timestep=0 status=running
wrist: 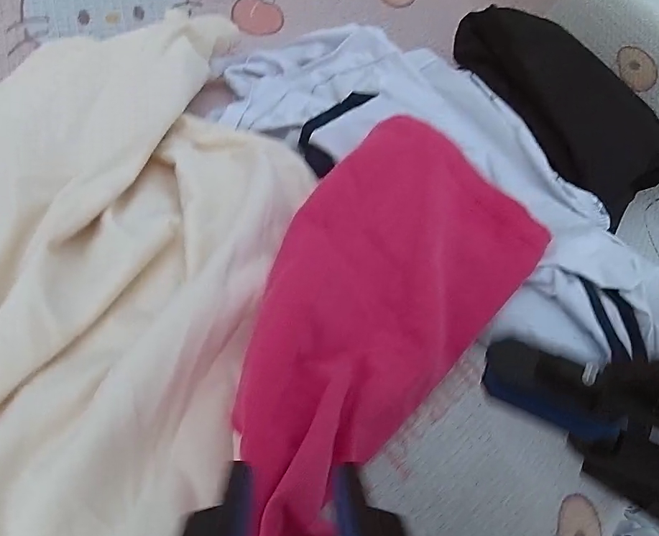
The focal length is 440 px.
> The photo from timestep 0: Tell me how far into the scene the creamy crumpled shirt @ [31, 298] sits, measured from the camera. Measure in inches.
The creamy crumpled shirt @ [31, 298] appears at a camera distance of 6.3 inches.
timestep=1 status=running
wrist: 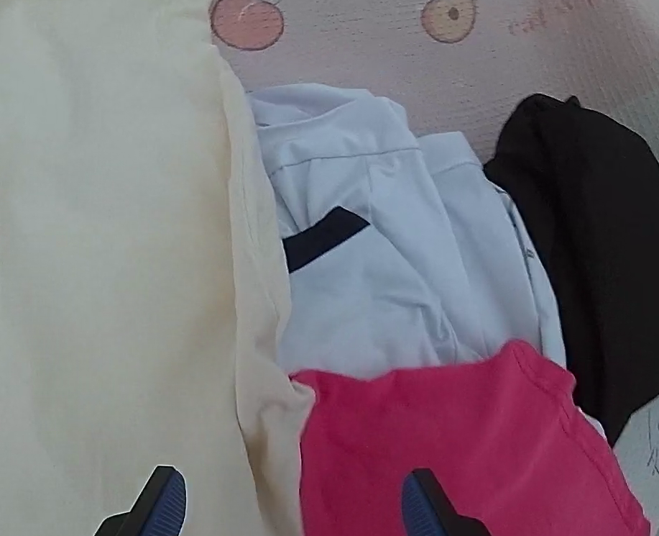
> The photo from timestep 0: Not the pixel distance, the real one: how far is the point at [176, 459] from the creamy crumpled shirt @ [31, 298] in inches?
The creamy crumpled shirt @ [31, 298] lies at a distance from the point at [176, 459] of about 3.7 inches.
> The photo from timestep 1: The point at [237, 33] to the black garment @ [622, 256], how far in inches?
As the crow flies, the point at [237, 33] to the black garment @ [622, 256] is 11.7 inches.
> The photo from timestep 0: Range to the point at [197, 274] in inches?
The distance between the lens and the point at [197, 274] is 7.8 inches.
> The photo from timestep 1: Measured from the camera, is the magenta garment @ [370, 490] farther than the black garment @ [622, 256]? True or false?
false
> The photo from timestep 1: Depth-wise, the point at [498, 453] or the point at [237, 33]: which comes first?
Between the point at [498, 453] and the point at [237, 33], the one more in the foreground is the point at [498, 453].
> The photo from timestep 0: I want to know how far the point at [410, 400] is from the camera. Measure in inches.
The distance from the camera to the point at [410, 400] comes out to 7.5 inches.
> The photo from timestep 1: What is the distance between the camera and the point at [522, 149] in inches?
The camera sees the point at [522, 149] at a depth of 9.5 inches.
